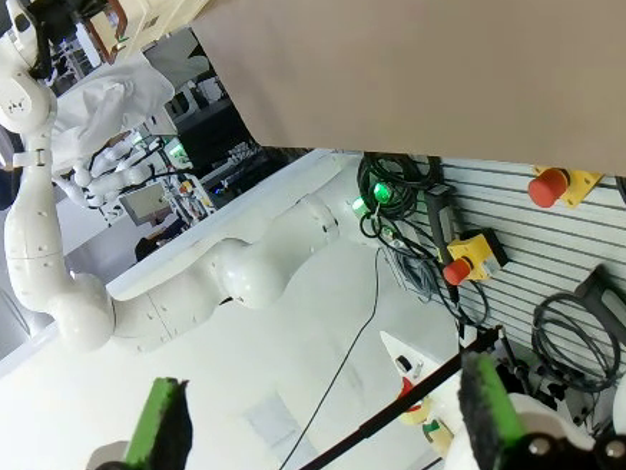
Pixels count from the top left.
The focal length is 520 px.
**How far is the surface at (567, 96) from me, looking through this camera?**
Around 390 millimetres.

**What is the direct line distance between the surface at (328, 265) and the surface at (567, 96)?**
Approximately 1773 millimetres.

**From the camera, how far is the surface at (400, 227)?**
That's 1062 millimetres.

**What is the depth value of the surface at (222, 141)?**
That's 2831 millimetres.

